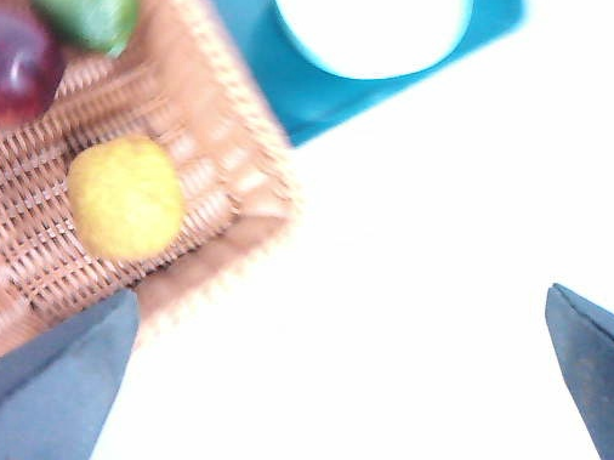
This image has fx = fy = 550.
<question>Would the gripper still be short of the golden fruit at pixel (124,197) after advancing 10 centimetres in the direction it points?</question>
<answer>yes</answer>
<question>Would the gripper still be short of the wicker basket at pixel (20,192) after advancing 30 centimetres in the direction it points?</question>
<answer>no</answer>
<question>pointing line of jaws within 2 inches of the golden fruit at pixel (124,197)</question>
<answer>no</answer>
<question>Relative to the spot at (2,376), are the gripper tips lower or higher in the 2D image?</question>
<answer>higher</answer>
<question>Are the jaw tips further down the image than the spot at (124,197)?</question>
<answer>yes</answer>
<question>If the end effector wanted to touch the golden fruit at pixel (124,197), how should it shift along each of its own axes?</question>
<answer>left 11.8 centimetres, down 4.6 centimetres and forward 16.6 centimetres</answer>
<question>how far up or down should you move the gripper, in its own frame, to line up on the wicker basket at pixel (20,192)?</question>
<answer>down 5.7 centimetres</answer>
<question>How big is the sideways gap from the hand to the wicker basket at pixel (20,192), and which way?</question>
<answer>left 19.4 centimetres</answer>
